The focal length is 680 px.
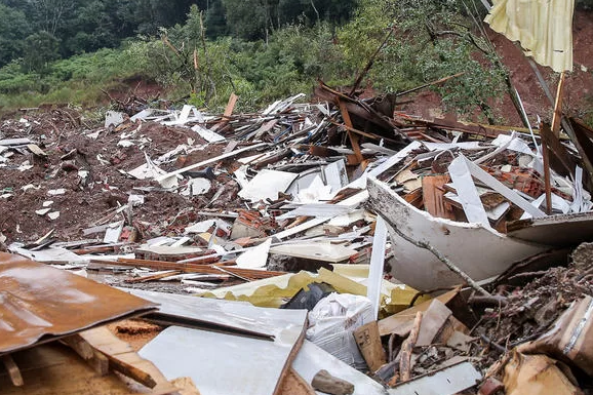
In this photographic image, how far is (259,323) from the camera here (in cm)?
329

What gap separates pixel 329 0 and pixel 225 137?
25788 mm

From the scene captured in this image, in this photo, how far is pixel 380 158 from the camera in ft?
30.3

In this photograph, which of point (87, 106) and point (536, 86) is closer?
point (536, 86)

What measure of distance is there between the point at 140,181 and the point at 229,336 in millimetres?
9077

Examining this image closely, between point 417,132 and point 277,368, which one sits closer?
point 277,368

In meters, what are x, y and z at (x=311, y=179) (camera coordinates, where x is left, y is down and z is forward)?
(-0.19, -0.26, 9.59)

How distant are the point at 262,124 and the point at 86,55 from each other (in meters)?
39.5

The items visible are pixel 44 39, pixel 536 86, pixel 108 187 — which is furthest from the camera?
pixel 44 39

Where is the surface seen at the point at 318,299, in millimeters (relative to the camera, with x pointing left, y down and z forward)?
(-128, 618, 4224)

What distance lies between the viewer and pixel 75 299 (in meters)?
2.50

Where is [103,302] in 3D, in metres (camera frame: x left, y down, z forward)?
(0.71, 0.38, 2.45)

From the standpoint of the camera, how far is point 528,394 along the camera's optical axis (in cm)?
265

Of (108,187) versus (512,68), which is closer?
(108,187)

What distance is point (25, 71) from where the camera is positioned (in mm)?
46286

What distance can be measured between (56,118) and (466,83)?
413 inches

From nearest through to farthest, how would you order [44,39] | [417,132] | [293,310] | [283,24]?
[293,310] → [417,132] → [283,24] → [44,39]

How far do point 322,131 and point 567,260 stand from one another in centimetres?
696

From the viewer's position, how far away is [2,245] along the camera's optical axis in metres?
9.45

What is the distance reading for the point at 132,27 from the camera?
175 feet

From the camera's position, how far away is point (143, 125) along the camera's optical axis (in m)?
15.1

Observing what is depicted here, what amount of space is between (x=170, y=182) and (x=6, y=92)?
35.6 m

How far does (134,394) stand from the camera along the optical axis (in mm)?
2144
